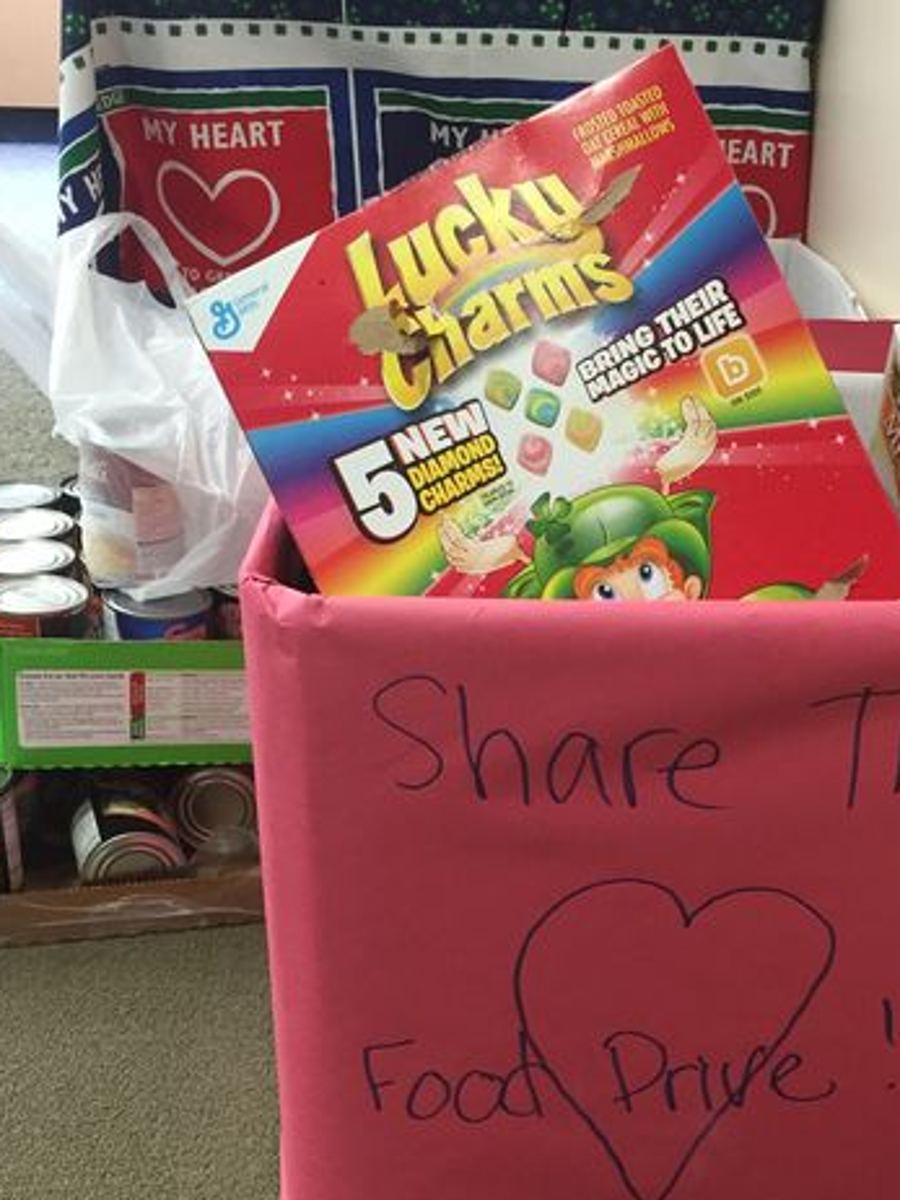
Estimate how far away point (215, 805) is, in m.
1.312
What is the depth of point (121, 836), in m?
1.258
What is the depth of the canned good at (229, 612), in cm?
128.2
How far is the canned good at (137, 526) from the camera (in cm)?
122.6
